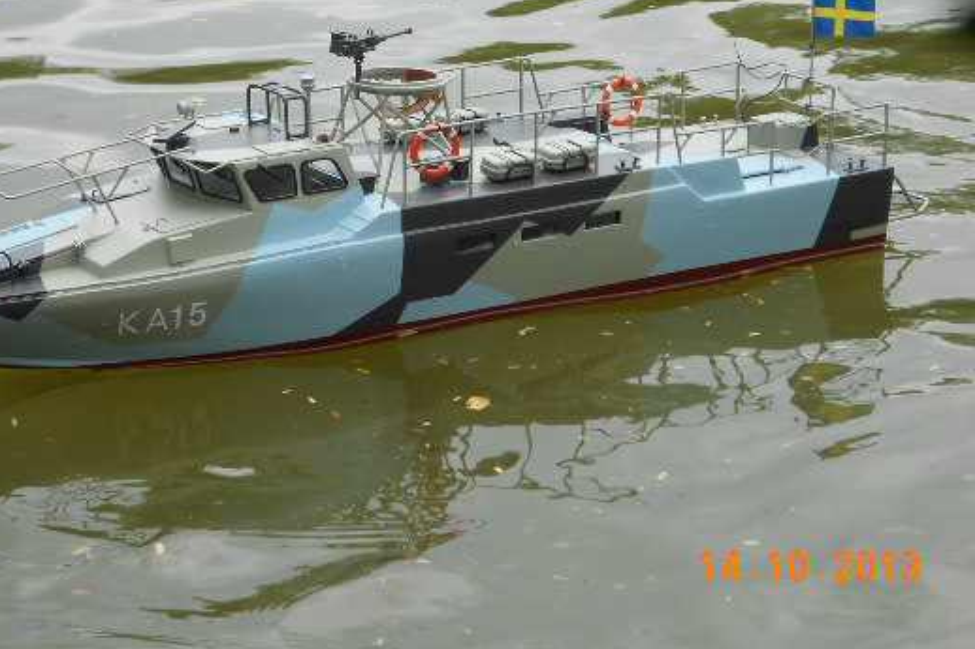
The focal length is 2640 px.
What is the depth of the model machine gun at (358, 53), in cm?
294.5
